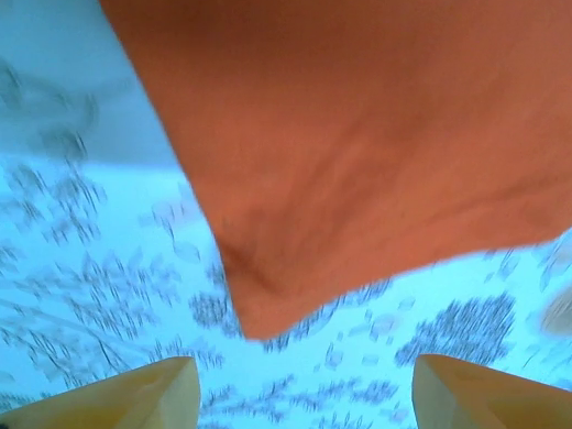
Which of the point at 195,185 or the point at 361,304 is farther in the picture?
the point at 361,304

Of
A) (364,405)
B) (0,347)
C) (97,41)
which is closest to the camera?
(97,41)

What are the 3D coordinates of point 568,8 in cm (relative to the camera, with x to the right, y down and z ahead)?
(8.0, -5.8, 11.8)

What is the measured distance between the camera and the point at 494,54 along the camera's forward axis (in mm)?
122

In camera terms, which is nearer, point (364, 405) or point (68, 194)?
point (68, 194)

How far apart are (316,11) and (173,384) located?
0.093m

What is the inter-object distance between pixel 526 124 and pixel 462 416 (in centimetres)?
10.5

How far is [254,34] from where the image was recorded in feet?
0.363

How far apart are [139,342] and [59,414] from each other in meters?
0.098

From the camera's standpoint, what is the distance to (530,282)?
17.9 centimetres

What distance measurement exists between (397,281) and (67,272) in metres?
0.119

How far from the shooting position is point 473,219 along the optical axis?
0.154 metres

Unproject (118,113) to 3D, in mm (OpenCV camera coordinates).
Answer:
(-45, -27, 117)

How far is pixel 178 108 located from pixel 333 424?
0.173m

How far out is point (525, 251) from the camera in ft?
0.554

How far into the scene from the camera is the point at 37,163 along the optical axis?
4.77 inches

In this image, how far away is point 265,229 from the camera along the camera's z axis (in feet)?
0.471

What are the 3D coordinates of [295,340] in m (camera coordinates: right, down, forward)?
(0.004, 0.052, 0.176)

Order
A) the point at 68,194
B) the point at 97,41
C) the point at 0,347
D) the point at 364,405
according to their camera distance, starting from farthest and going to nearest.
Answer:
the point at 364,405, the point at 0,347, the point at 68,194, the point at 97,41

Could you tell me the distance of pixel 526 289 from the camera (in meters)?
0.182

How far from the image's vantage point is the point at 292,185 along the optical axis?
0.448 ft

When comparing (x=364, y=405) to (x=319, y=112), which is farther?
(x=364, y=405)
